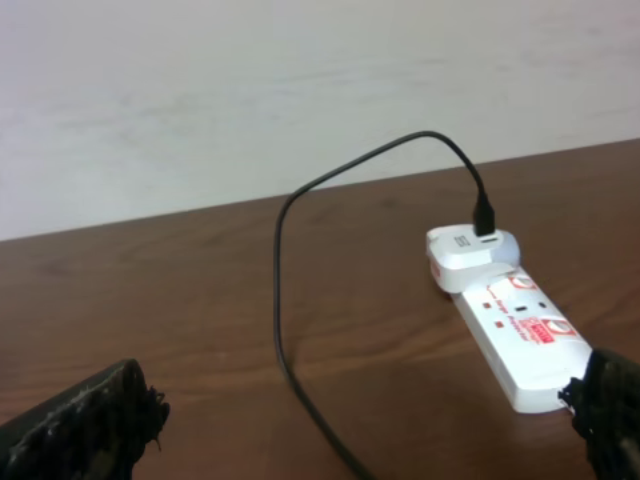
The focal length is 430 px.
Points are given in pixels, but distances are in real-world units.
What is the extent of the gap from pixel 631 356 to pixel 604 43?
45.0 centimetres

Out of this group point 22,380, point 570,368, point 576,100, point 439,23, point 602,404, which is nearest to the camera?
point 602,404

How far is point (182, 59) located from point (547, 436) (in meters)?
0.531

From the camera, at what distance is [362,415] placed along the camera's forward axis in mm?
289

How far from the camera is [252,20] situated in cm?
51.3

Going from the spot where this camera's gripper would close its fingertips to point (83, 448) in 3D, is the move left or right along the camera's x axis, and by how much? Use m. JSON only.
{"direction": "left", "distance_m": 0.046}

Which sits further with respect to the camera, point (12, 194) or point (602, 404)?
point (12, 194)

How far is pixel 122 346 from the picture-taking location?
39.6 centimetres

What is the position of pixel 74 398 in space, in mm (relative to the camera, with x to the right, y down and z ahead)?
(-41, 26, 75)

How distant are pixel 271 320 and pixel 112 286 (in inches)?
8.14

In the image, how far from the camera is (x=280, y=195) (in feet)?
2.050

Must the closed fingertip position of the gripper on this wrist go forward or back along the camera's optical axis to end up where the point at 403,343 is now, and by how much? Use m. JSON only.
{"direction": "forward", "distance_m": 0.243}

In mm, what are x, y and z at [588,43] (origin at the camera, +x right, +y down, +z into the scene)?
(353, -259, 536)

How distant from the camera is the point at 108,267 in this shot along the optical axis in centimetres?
52.6

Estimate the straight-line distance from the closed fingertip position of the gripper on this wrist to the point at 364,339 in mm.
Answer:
260

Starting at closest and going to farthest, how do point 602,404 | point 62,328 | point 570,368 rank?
point 602,404 → point 570,368 → point 62,328

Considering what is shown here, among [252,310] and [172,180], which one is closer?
[252,310]

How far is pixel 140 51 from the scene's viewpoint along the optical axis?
52.4 cm

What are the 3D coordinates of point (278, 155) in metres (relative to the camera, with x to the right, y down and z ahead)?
(-0.056, -0.115, 0.594)

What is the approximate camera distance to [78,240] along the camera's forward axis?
607mm

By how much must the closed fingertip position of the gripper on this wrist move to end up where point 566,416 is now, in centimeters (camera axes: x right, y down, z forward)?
(14.7, 7.7, 16.4)

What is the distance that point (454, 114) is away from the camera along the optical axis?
1.889 ft

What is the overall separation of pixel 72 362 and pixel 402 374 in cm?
28.4

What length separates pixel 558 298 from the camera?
35.2 centimetres

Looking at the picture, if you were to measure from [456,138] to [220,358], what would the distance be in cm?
43.1

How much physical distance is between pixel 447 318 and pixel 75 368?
1.038 feet

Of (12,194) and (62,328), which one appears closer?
(62,328)
